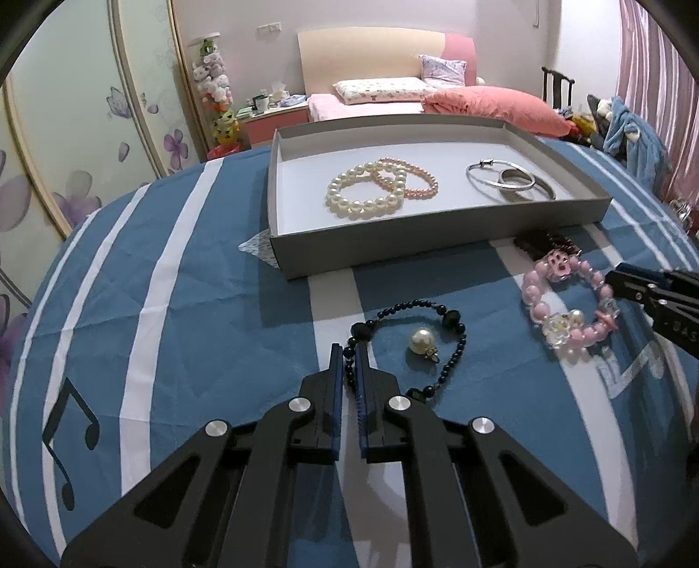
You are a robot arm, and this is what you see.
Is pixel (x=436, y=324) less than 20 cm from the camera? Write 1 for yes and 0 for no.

1

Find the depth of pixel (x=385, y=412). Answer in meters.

around 0.071 m

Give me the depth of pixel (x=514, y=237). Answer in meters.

around 0.175 m

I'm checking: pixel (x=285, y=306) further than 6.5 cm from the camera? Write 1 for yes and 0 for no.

1

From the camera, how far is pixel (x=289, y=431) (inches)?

around 2.5 in

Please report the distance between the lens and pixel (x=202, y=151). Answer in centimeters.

around 170.2 cm

